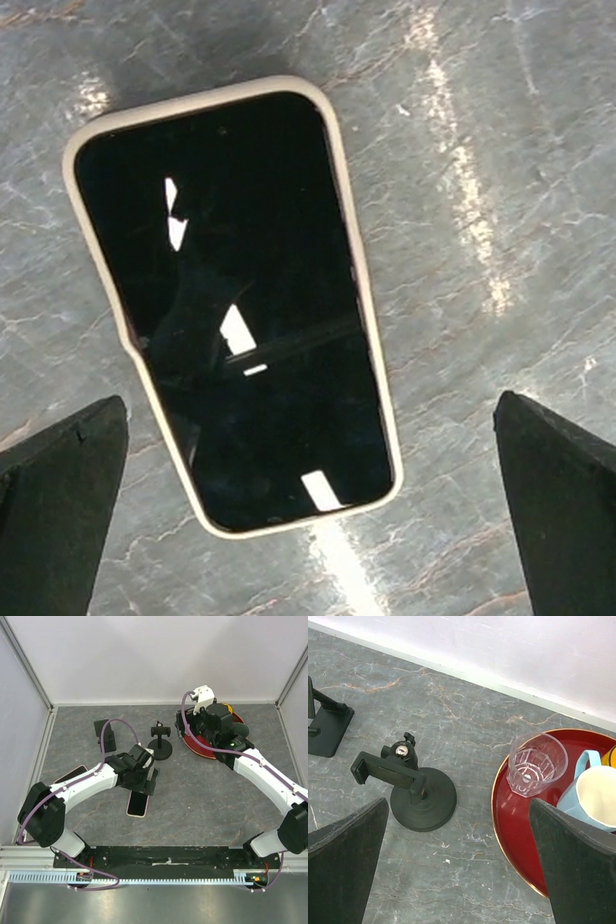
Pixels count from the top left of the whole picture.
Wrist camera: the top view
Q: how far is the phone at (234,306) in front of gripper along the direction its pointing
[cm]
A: Approx. 5 centimeters
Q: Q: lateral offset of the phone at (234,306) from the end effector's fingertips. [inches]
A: 1 inch to the left
